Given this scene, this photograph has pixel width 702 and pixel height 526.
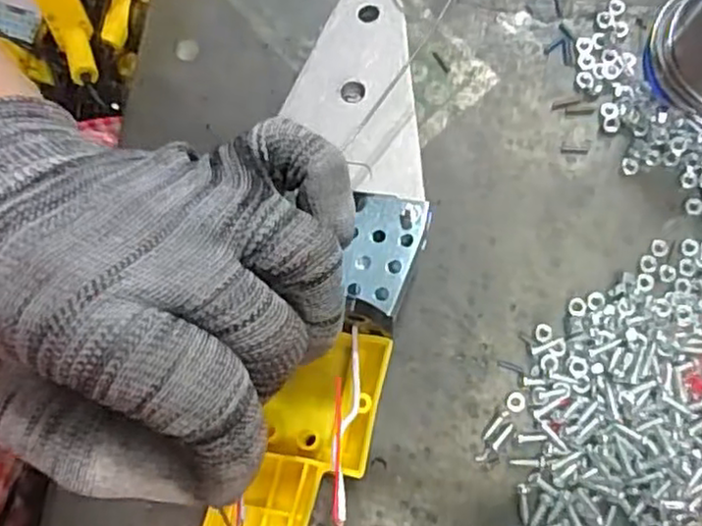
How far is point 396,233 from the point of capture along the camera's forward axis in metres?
0.246

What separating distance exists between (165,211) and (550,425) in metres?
0.164

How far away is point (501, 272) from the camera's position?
0.269 m

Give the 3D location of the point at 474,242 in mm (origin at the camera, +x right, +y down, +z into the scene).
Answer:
(50, -8, 272)

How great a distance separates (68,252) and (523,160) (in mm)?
183

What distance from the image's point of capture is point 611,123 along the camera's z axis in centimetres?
27.4

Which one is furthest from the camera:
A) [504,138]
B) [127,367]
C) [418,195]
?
[504,138]

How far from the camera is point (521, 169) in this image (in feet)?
0.901

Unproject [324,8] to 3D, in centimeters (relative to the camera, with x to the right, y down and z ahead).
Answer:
(-1.1, -10.9, 29.6)

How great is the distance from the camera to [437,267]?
10.67 inches

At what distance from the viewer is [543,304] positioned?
26.6 cm

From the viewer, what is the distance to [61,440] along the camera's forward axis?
17.4cm

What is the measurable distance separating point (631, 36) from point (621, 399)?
0.151 meters

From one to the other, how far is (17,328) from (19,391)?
0.101 ft

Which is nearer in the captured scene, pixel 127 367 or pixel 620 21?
pixel 127 367

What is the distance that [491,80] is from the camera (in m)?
0.282

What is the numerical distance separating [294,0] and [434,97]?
0.075 meters

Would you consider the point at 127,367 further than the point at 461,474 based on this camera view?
No

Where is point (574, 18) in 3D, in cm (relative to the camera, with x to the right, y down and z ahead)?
(9.5, -10.4, 28.5)

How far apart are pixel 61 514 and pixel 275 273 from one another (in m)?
0.152

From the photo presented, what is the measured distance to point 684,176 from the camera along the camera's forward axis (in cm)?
26.8

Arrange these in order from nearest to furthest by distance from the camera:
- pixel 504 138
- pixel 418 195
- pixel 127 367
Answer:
1. pixel 127 367
2. pixel 418 195
3. pixel 504 138

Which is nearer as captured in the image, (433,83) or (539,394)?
(539,394)
